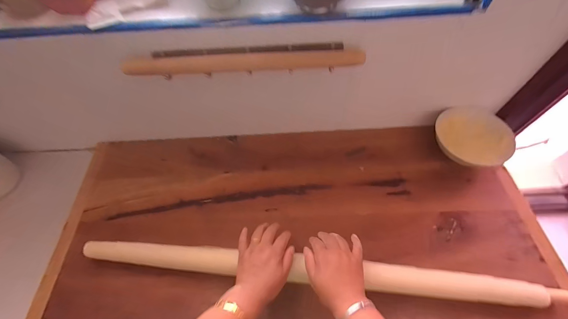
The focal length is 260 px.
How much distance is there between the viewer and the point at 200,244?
1.813 ft

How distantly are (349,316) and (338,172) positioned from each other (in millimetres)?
318

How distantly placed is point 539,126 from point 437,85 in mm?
1229

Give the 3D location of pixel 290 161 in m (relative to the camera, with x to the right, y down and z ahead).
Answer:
(0.016, 0.005, 0.628)

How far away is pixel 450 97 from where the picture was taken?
68.4cm

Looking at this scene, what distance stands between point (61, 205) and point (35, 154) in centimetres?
15.7

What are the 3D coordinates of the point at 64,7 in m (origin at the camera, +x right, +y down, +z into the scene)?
(-0.389, -0.269, 0.452)

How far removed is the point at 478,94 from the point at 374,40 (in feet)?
0.989

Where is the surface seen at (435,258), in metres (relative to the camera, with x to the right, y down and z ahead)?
(0.300, 0.197, 0.507)

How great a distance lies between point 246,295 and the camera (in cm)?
37.8

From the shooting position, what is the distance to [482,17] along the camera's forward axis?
23.81 inches

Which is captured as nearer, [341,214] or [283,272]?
[283,272]

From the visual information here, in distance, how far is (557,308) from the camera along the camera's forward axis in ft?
1.459

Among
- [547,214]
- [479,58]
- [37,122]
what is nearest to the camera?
[479,58]

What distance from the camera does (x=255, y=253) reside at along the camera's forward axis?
1.422 ft

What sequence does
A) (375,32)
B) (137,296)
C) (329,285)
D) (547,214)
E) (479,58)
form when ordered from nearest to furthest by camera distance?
(329,285) < (137,296) < (479,58) < (375,32) < (547,214)

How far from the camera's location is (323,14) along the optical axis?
44.1 cm

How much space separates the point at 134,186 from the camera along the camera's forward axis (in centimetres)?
59.4

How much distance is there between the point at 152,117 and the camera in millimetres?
1269

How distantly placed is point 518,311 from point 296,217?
422mm

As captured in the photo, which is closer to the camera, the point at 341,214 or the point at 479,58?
the point at 341,214

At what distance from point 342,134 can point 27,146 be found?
3.251 feet

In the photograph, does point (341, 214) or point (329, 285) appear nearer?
point (329, 285)
